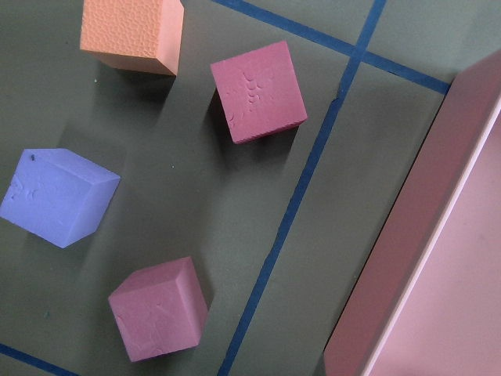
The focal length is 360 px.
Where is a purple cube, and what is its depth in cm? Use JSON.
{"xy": [59, 193], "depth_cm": 28.5}
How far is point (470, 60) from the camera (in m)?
0.32
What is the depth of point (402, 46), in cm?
32.1
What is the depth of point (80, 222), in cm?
29.7
